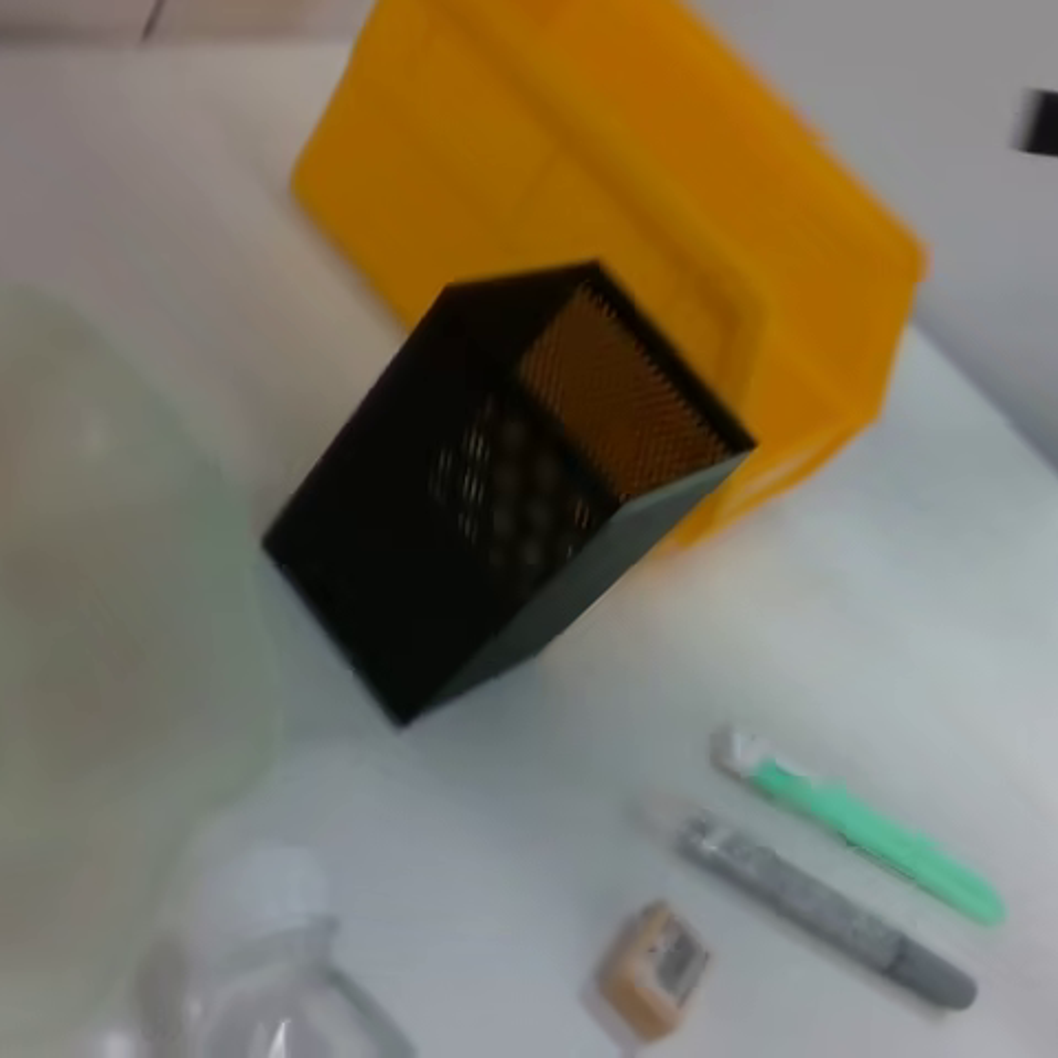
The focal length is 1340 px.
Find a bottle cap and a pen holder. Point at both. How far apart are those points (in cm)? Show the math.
Bottle cap: pixel (254, 902), depth ≈ 28.1 cm
Pen holder: pixel (514, 516), depth ≈ 33.4 cm
Offset across the image ≈ 9.8 cm
Depth offset = 33.4 - 28.1 = 5.3 cm
Distance = √(offset across the image² + depth offset²) = √(9.8² + 5.3²) = 11.1 cm
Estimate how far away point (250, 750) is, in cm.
28.2
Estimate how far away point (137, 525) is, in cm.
32.5
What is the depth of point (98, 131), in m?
0.48
